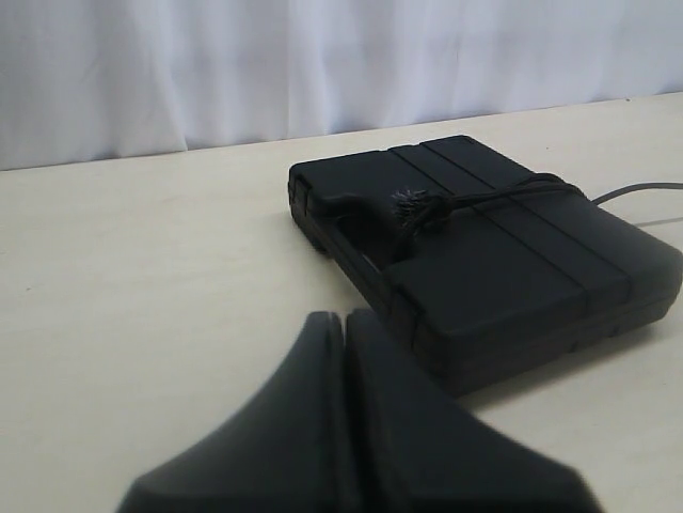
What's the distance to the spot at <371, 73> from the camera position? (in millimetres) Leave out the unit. 680
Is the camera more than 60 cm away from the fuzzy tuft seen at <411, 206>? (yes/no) No.
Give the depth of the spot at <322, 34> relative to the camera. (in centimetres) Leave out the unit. 62.8
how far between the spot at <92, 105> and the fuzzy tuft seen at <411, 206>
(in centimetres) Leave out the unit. 38.8
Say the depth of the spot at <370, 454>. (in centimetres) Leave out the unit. 6.5
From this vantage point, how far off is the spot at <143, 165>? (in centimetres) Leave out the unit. 61.9
